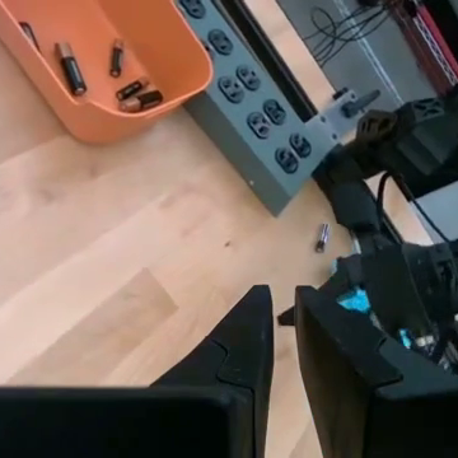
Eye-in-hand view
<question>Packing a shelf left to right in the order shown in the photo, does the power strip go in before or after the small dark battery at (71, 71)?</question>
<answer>after</answer>
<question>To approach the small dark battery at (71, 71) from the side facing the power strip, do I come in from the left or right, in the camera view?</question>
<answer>right</answer>
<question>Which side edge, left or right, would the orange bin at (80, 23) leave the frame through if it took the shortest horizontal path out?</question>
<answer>left</answer>
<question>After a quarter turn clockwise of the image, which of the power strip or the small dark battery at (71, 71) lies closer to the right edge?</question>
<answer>the small dark battery</answer>
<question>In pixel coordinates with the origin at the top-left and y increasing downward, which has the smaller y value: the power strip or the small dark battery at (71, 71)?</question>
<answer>the small dark battery</answer>
